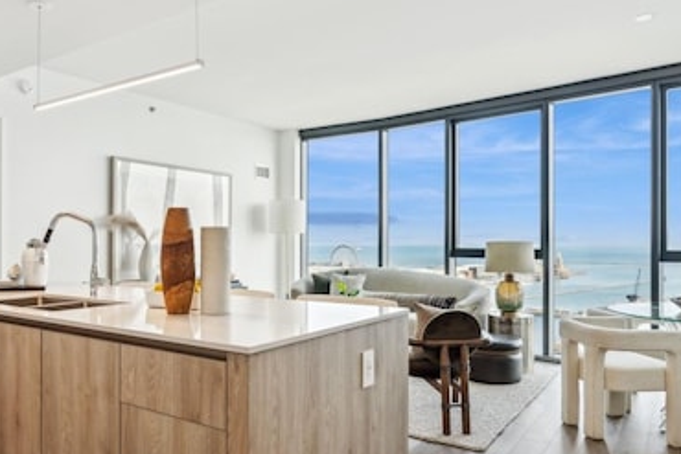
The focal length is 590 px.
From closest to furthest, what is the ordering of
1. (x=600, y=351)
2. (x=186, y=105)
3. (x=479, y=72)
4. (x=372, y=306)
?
(x=372, y=306)
(x=600, y=351)
(x=479, y=72)
(x=186, y=105)

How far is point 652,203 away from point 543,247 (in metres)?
0.92

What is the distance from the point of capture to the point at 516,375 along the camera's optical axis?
15.2ft

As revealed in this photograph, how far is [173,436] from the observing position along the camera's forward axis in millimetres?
1553

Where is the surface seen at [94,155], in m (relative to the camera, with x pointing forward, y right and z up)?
(4.90, -2.13, 0.62)

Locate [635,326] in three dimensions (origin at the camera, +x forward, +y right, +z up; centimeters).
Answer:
(463, 215, -74)

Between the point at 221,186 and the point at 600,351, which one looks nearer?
the point at 600,351

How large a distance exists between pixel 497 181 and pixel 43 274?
442 centimetres

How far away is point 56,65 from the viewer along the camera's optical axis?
4440 millimetres

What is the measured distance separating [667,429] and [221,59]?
3720 mm

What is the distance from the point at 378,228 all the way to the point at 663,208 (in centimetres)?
269

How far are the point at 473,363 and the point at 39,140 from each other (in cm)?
382

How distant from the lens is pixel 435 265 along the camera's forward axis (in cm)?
629

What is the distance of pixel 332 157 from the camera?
7.23m

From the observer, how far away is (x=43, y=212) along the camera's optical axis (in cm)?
448

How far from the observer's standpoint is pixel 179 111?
19.1 feet

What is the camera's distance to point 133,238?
17.0 feet

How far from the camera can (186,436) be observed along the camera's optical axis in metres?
1.53

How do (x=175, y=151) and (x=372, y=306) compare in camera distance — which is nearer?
(x=372, y=306)

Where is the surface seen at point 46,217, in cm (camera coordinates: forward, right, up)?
(453, -238, 8)

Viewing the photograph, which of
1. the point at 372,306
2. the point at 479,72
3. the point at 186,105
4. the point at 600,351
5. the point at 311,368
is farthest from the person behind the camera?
the point at 186,105

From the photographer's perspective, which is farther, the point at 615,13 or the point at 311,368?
the point at 615,13

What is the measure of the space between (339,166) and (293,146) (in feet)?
2.04
